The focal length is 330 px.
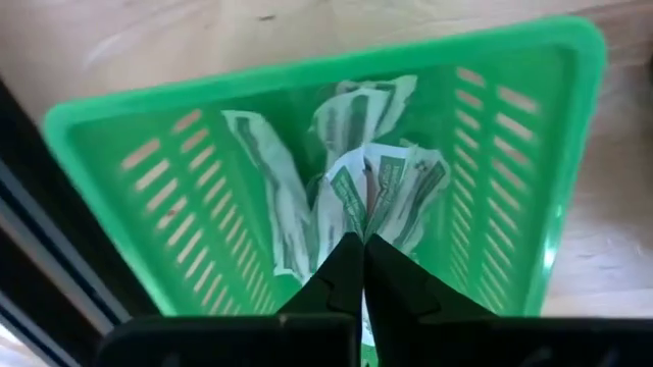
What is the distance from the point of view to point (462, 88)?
0.336 feet

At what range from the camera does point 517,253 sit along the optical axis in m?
0.092

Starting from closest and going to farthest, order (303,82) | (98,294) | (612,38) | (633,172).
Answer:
(303,82) < (612,38) < (633,172) < (98,294)

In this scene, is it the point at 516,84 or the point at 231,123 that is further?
the point at 231,123

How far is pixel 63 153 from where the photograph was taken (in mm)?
70

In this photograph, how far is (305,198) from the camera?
132mm

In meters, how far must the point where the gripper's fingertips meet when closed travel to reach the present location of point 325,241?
0.026

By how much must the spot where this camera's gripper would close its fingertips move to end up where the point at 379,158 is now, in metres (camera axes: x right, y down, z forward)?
(0.008, -0.029, 0.008)

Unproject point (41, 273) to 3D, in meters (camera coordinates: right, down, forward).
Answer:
(-0.150, 0.045, 0.171)

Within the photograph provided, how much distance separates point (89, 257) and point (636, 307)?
26.9 cm

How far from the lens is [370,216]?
122 mm

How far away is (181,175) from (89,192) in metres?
0.031

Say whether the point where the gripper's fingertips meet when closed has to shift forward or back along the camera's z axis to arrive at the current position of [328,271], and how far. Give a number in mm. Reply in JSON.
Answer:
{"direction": "back", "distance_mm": 33}

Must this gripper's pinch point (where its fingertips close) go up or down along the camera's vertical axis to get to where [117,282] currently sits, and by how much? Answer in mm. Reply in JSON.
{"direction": "down", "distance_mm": 27}

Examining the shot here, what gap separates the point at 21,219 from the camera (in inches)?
5.11

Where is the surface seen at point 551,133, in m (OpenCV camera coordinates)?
(0.046, -0.011, 0.068)

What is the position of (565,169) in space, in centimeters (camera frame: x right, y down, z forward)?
(5.0, -0.4, 6.9)

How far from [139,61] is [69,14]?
2.3 centimetres

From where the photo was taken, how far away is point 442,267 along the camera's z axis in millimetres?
153

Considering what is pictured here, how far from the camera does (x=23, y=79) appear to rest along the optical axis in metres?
0.118

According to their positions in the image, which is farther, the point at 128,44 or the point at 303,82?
the point at 128,44

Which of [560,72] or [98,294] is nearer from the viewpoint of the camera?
[560,72]

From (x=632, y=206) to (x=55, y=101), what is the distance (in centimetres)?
23.3

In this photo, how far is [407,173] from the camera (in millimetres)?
121

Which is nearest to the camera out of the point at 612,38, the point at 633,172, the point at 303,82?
the point at 303,82

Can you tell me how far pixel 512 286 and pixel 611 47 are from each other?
0.084 m

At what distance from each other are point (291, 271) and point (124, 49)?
0.111m
